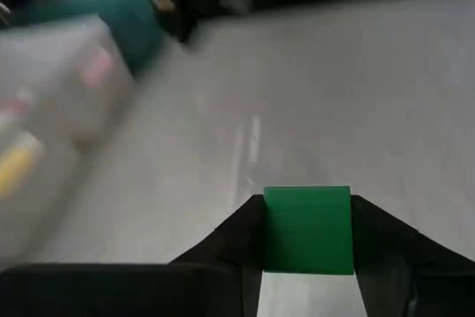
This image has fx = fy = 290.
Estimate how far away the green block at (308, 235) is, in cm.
9.1
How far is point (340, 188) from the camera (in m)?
0.094
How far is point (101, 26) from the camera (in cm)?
32.6
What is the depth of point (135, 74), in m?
0.394
